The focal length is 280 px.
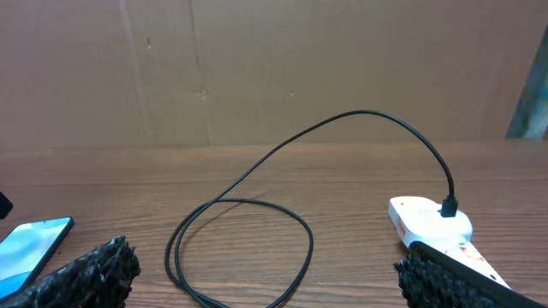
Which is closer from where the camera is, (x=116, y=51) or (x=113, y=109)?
(x=116, y=51)

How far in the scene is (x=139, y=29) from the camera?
1.833 ft

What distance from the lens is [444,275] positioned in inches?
2.92

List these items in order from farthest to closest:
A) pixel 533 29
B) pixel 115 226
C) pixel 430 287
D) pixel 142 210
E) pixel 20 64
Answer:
pixel 20 64, pixel 533 29, pixel 142 210, pixel 115 226, pixel 430 287

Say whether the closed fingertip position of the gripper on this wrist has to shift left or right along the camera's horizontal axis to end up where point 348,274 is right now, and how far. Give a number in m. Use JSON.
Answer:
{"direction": "right", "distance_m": 0.085}

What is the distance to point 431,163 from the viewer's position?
519 millimetres

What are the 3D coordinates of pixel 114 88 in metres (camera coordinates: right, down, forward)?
(-0.347, -0.142, 0.609)

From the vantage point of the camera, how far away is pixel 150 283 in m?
0.31

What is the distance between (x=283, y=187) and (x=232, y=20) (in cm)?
34.2

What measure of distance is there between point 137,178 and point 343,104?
1.460ft

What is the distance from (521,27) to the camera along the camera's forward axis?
1.736ft

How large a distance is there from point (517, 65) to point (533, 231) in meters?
0.38

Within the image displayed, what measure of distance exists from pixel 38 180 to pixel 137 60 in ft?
1.00

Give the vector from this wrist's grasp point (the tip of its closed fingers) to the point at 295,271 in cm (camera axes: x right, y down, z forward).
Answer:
(2.7, 9.9, 21.7)

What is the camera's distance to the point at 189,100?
613mm

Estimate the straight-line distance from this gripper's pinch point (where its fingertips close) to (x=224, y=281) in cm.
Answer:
24.2

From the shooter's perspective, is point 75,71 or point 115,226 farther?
point 75,71

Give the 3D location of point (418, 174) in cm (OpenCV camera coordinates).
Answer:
(25.8, 3.9, 48.7)

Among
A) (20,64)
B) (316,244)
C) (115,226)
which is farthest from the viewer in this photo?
(20,64)

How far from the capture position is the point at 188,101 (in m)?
0.61

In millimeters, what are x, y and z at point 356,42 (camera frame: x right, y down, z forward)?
(169, -220, 552)

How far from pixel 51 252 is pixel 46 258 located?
1.1 cm

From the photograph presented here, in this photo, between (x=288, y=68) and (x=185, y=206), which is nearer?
(x=185, y=206)

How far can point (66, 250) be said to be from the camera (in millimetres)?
358

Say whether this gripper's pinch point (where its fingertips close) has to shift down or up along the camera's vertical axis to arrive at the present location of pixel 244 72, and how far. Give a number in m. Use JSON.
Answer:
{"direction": "up", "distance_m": 0.204}

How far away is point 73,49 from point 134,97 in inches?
6.02

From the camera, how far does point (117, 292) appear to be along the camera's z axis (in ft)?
0.28
